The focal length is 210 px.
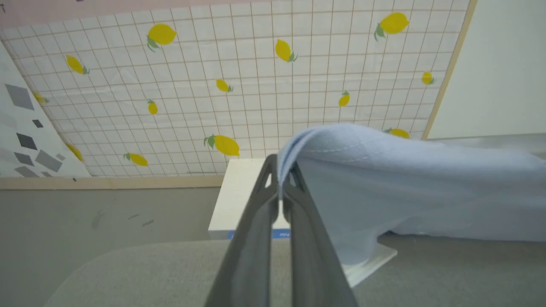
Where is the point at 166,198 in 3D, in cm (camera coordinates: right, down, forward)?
(-42.1, 21.1, 83.4)

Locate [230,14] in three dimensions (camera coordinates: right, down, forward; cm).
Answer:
(-10.2, -32.6, 51.0)

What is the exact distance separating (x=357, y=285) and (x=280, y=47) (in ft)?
1.763

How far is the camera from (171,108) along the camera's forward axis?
2.161ft

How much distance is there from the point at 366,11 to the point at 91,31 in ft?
2.327

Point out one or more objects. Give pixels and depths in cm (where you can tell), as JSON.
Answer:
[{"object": "lemon-patterned grid wall", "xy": [256, 85], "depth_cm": 61.4}, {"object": "light blue garment", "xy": [409, 187]}, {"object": "white box", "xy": [238, 195], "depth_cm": 63.0}]

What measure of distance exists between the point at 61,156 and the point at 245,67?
0.810 m

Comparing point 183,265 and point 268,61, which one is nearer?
point 183,265

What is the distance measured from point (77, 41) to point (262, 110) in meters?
0.540

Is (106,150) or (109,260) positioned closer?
(109,260)

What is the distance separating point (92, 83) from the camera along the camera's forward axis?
60.9 cm

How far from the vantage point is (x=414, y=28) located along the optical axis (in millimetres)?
525

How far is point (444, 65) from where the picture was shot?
575 millimetres

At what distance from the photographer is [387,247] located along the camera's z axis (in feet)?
0.836

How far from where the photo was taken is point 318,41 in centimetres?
54.7

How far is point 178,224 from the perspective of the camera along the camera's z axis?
0.728 m

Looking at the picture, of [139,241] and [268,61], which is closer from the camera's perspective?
[268,61]

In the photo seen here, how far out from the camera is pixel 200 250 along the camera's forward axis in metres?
0.272
